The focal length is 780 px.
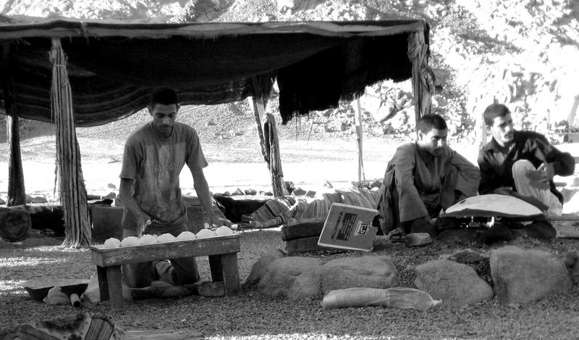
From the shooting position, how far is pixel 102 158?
21953 millimetres

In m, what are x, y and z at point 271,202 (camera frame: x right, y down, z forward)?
(-0.24, 0.43, 10.30)

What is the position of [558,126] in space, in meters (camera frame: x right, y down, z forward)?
(8.15, -1.32, 23.56)

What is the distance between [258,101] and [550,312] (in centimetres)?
736

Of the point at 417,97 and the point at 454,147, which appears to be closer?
the point at 417,97

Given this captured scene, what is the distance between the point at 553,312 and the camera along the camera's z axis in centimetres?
429

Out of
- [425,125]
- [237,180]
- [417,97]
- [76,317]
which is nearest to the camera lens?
[76,317]

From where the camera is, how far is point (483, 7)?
104 feet

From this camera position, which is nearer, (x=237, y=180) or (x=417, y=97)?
(x=417, y=97)

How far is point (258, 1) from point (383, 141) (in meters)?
11.5

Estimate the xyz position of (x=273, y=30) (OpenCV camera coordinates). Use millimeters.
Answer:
(-166, -1426, 7934)

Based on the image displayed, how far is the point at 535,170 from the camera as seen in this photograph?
6.14 m

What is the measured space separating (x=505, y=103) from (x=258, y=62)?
19419 millimetres

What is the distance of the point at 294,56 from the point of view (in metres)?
8.59

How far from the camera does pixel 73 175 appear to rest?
8195mm

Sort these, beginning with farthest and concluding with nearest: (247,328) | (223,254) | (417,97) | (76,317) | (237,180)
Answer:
(237,180) → (417,97) → (223,254) → (247,328) → (76,317)

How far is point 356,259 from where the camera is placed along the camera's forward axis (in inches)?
200

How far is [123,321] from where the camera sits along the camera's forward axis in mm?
4516

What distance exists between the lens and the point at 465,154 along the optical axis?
21.8 m

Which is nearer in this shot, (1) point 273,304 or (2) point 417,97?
(1) point 273,304

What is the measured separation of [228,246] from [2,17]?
10.2 metres

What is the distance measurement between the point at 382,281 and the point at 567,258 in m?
1.13

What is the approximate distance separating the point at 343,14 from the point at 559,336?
91.7 feet
